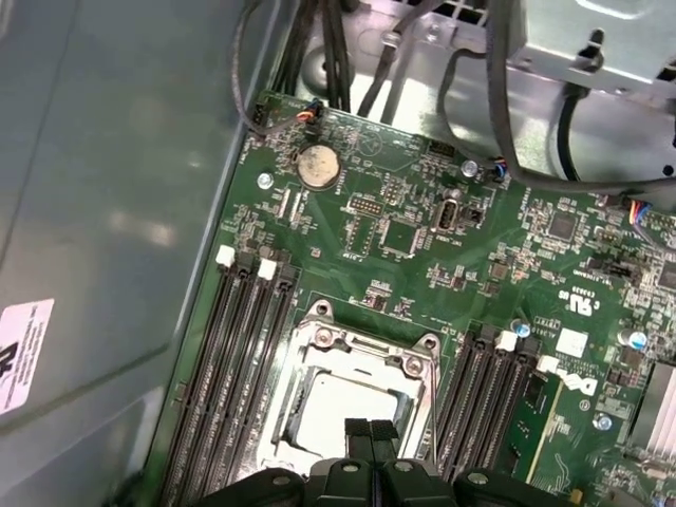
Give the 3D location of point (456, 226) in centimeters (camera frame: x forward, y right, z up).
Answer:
(20.5, 5.9, 1.6)

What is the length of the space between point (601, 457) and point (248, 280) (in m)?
0.194

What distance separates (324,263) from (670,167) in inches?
7.26

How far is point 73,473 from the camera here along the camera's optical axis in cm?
15.6

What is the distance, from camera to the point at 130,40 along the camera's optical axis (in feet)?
0.357

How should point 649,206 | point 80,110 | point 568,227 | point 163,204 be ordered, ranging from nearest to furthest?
1. point 80,110
2. point 163,204
3. point 649,206
4. point 568,227

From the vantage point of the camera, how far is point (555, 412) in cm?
20.5

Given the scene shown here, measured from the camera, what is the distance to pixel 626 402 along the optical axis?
20.3cm

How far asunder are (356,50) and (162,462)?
0.781 ft

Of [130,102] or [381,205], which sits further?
[381,205]

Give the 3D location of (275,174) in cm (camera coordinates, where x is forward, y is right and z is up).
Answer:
(20.8, -3.0, 4.2)

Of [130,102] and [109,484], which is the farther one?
[109,484]

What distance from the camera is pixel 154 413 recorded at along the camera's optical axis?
8.31 inches

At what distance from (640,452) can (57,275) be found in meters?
0.257

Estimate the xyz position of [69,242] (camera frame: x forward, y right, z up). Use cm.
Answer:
(10.9, -7.0, 0.5)

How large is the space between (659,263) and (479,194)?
94mm

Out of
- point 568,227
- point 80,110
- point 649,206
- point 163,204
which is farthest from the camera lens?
point 568,227

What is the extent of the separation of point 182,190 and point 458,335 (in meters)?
0.143

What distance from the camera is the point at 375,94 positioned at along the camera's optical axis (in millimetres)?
220

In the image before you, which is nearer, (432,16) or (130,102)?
(130,102)

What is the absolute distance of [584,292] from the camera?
203 millimetres

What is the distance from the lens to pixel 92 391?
14.4 centimetres

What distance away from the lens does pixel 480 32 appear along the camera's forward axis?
21.1cm
